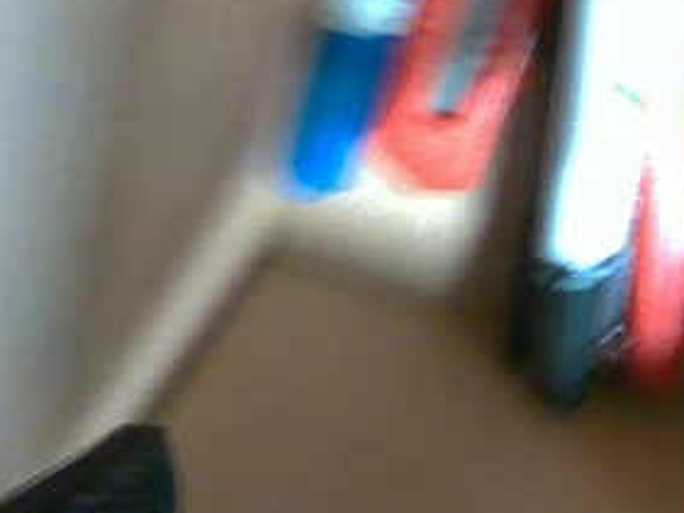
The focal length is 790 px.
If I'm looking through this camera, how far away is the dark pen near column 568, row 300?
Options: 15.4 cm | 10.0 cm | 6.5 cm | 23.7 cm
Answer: 15.4 cm
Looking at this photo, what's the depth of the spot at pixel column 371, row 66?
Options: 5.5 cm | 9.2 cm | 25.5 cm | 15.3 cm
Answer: 15.3 cm
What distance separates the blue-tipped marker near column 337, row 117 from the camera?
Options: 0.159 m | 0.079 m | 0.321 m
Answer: 0.159 m
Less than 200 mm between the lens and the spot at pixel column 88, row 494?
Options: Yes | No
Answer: Yes
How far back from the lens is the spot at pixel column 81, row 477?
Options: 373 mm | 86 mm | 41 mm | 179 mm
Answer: 86 mm
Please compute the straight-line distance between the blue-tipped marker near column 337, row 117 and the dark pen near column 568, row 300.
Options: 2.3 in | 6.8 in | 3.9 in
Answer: 2.3 in
